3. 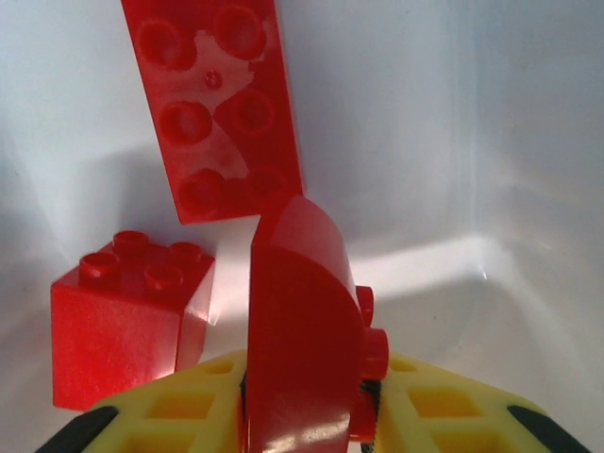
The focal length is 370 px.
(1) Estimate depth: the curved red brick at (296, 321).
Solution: Roughly 2.4 inches.
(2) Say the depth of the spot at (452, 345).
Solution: Estimated at 5.0 inches.
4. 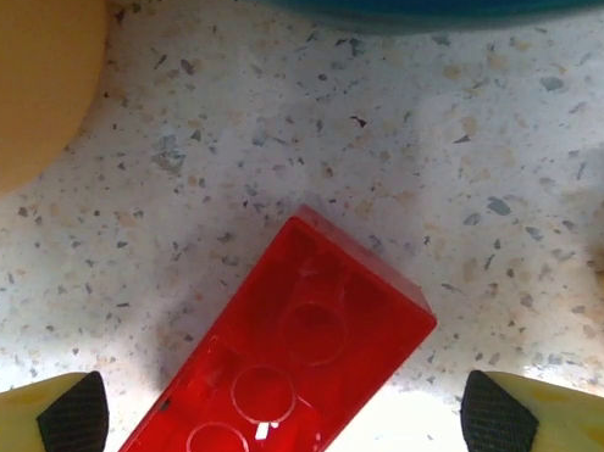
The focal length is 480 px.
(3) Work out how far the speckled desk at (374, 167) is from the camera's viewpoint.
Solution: Depth: 4.1 inches.
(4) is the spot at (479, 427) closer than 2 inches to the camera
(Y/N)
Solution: N.
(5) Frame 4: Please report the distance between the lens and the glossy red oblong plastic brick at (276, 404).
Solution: Around 3.6 inches.
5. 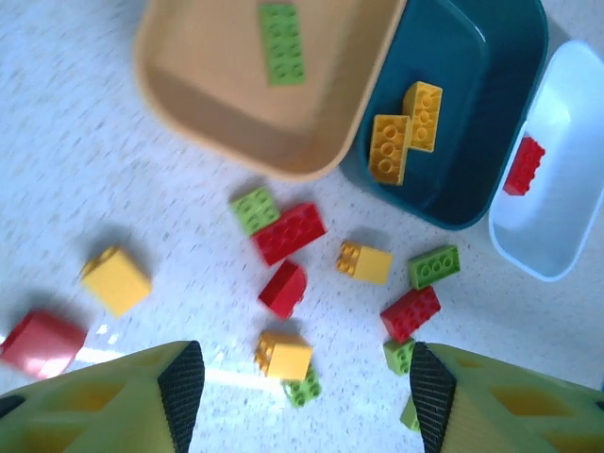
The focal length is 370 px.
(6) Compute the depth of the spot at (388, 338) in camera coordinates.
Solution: Close to 16.1 inches.
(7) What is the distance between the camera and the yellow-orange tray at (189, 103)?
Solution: That's 11.6 inches.
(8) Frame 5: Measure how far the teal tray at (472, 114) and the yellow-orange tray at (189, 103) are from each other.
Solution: Best guess: 11.9 inches.
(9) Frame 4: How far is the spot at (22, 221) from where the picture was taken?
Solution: It's about 4.4 inches away.
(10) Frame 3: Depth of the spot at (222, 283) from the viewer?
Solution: 4.7 inches, roughly.
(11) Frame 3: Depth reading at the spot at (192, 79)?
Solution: I'd estimate 3.1 inches.
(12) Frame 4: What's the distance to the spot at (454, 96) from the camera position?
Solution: Maybe 3.9 inches.
